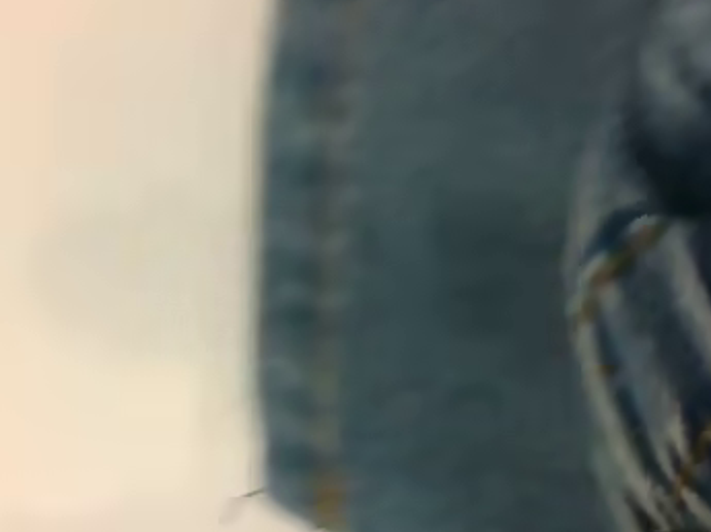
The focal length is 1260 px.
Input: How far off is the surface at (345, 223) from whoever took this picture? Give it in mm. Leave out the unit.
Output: 240
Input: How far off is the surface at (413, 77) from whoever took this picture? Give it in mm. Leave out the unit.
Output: 229
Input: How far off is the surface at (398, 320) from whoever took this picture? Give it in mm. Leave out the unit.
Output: 239
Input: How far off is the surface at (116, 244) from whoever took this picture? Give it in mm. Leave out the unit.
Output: 266
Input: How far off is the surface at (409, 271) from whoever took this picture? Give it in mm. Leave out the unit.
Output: 236
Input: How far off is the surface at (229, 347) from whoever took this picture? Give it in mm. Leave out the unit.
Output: 264
